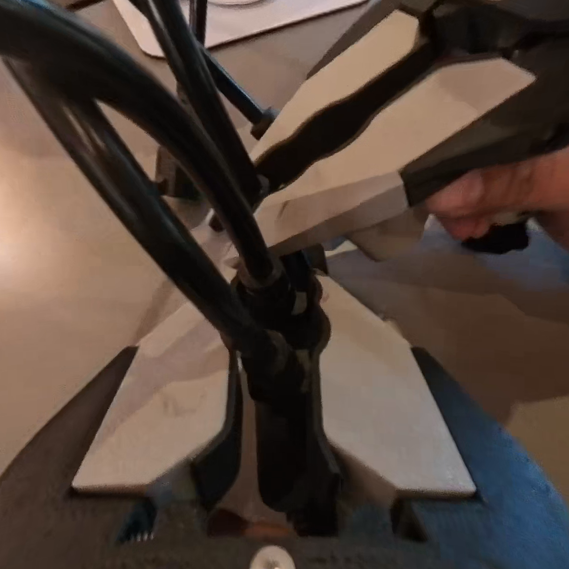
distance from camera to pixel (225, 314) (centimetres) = 8
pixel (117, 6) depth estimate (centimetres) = 37
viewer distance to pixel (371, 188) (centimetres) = 11
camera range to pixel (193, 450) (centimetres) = 7
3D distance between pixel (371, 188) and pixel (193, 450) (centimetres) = 8
